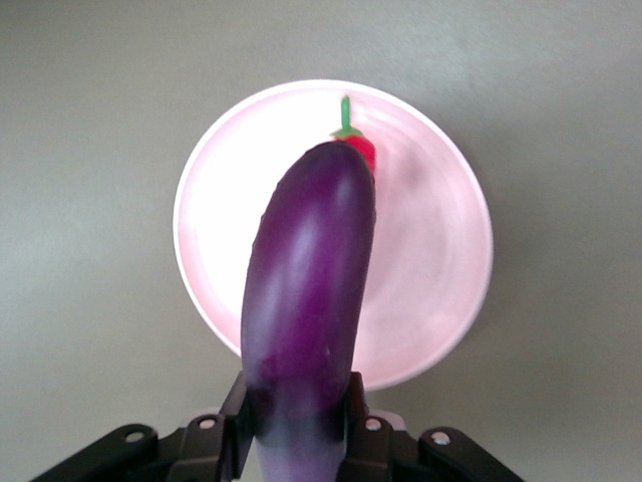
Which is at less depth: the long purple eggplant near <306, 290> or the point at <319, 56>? the long purple eggplant near <306, 290>
